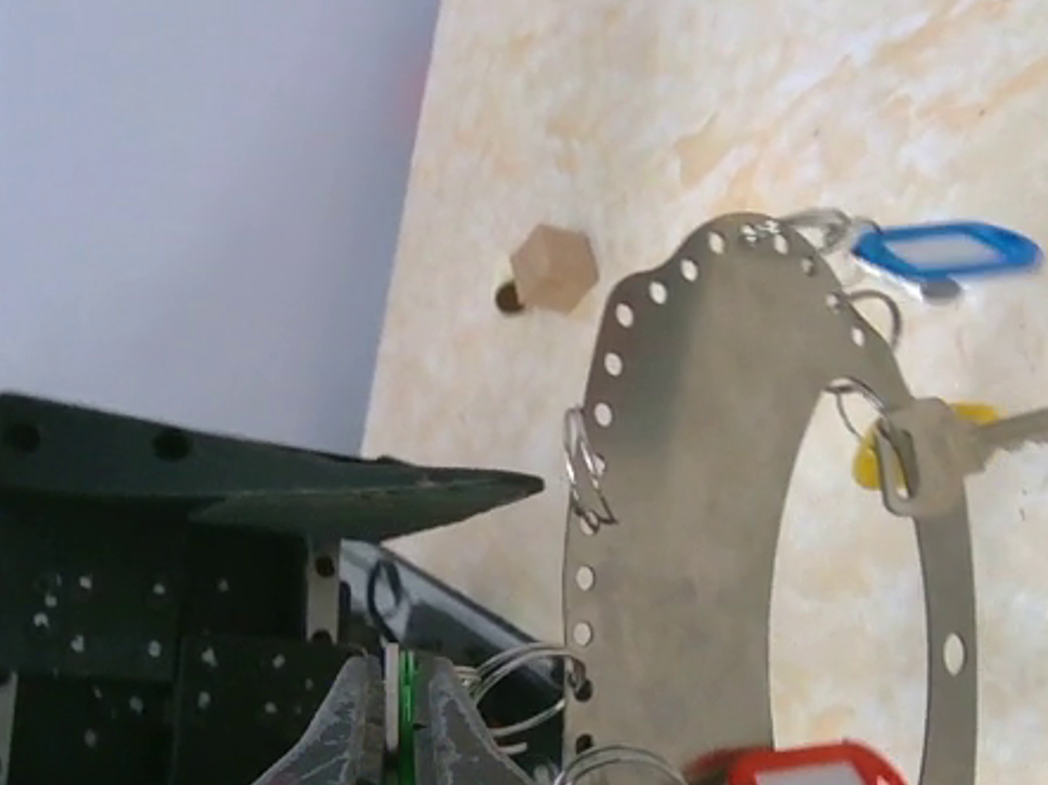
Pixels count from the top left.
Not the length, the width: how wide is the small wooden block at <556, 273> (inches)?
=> ~1.6 in.
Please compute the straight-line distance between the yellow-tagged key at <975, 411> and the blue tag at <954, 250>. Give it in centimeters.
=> ~5.6 cm.
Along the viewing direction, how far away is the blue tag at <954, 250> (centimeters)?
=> ~33.4 cm.
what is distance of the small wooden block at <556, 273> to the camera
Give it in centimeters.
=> ~50.9 cm.
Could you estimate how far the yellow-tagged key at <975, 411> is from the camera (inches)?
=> ~12.7 in.
